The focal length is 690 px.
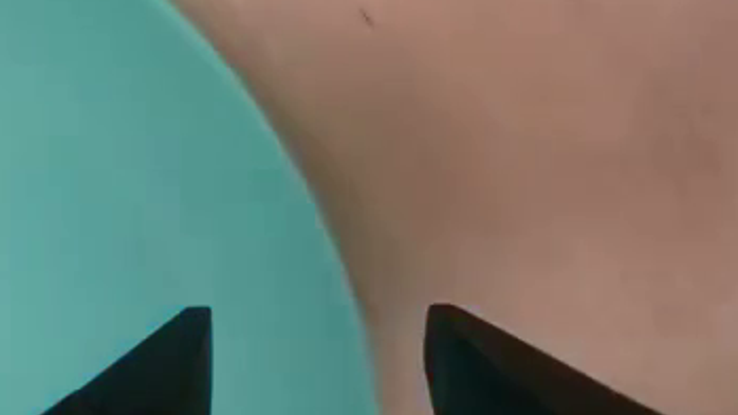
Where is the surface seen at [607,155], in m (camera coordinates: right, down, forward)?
(0.041, -0.009, 0.129)

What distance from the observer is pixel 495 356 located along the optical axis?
88 mm

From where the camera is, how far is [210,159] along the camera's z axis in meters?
0.138

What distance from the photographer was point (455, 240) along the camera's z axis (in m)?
0.138

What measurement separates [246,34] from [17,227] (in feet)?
0.233

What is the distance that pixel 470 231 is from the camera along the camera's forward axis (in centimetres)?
13.7

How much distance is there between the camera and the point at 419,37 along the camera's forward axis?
12.7cm

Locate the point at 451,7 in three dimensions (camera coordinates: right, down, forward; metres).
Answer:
(0.014, -0.035, 0.125)

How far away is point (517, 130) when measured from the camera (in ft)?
0.425

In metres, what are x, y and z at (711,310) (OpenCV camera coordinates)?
(0.061, 0.019, 0.135)

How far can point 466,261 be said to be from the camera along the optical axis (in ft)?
0.454

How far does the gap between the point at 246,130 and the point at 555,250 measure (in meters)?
0.063

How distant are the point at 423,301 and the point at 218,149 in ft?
0.170

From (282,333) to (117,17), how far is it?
74 mm

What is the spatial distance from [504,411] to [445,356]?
0.058 ft

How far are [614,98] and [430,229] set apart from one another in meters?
0.039

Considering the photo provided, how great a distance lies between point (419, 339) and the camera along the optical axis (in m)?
0.145

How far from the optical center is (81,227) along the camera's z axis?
146 mm
